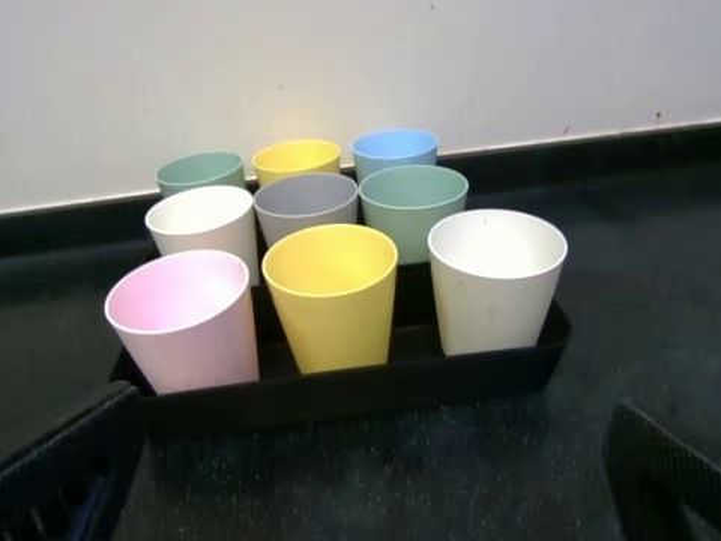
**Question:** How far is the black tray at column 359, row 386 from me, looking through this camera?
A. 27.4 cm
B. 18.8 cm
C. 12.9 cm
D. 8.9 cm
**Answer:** A.

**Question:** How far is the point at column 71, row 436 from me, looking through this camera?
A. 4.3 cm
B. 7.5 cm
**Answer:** B.

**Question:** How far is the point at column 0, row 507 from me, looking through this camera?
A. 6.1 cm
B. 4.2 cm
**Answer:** A.

